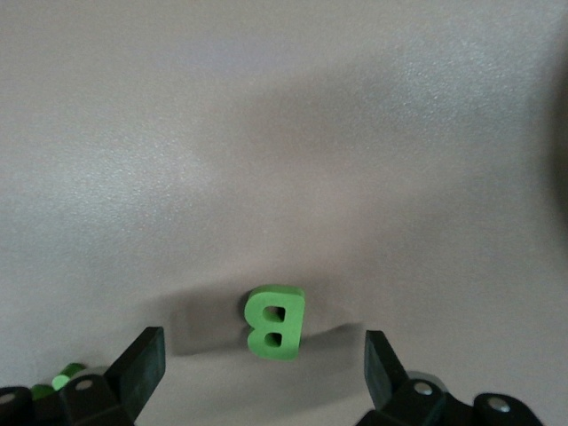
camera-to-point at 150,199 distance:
14.4 centimeters
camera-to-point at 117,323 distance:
15.5 centimeters
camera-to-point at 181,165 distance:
14.2 centimeters
